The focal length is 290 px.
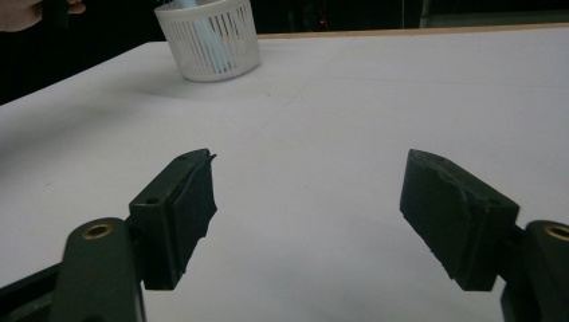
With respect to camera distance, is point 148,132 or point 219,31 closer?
point 148,132

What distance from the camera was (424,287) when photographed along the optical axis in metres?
0.137

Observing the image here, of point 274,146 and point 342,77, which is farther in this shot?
point 342,77

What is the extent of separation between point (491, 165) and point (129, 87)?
463mm

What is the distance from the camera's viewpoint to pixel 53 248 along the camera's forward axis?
0.652ft

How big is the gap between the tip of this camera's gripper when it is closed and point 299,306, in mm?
69

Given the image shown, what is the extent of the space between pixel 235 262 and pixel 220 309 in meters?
0.027

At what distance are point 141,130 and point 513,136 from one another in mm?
339

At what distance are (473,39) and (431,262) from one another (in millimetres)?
323

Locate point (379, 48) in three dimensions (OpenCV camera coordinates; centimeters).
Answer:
(12.6, -14.8, 38.5)

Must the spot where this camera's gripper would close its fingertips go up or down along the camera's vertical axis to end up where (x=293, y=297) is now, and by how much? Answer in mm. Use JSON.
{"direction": "down", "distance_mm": 61}

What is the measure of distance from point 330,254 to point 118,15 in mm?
892

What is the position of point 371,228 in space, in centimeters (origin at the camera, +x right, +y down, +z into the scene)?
(5.0, 3.9, 16.8)

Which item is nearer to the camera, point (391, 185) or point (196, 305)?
point (196, 305)

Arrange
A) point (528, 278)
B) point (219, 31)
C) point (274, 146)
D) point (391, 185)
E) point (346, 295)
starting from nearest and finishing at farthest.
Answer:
point (528, 278) < point (346, 295) < point (391, 185) < point (274, 146) < point (219, 31)

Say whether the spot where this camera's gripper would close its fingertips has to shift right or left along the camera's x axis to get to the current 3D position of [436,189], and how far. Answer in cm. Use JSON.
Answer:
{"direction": "right", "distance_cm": 3.5}

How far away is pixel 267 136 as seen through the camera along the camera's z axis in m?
0.263

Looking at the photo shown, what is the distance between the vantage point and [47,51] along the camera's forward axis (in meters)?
0.667

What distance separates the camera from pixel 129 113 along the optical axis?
363 mm

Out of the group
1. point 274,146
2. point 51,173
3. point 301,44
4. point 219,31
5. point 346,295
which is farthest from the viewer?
point 301,44

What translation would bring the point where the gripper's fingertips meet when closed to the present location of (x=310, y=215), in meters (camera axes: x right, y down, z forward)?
(0.008, 0.028, 0.071)

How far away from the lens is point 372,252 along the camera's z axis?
156mm

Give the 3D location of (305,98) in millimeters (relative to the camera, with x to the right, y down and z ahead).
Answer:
(22, -65, 307)

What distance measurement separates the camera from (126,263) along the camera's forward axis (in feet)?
0.184

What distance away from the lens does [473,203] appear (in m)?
0.070

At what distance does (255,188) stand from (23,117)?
0.422m

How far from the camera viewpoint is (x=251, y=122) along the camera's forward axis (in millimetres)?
288
